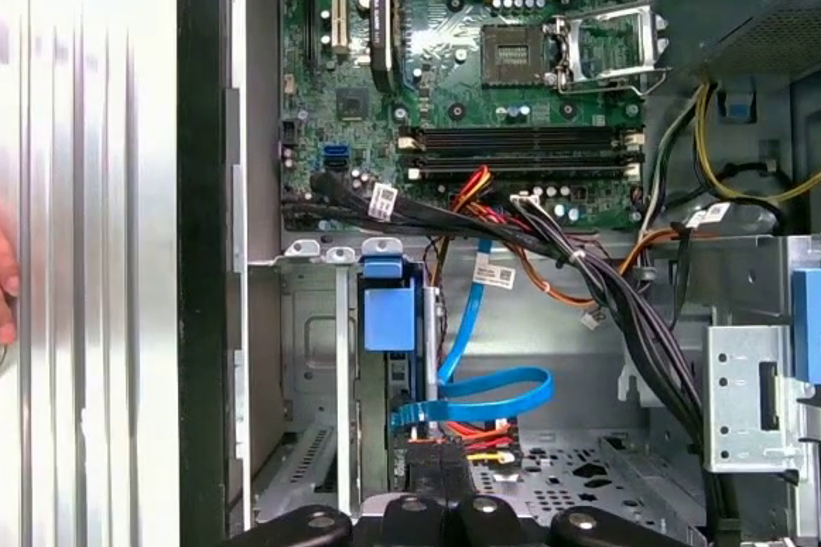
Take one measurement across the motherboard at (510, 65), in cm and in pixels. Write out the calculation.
Physical span ≈ 24.0 cm
Opposite edges: (283, 65), (639, 65)
Apparent span = 639 - 283 = 356 px
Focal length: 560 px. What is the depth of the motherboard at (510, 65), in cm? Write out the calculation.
Depth = focal length · physical span / apparent span = 560 · 24.0 / 356 = 37.8 cm
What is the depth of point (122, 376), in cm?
39.9
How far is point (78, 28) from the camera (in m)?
0.407
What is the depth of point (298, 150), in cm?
38.0
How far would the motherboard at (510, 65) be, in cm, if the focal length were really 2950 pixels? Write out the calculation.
Depth = focal length · physical span / apparent span = 2950 · 24.0 / 356 = 198.9 cm
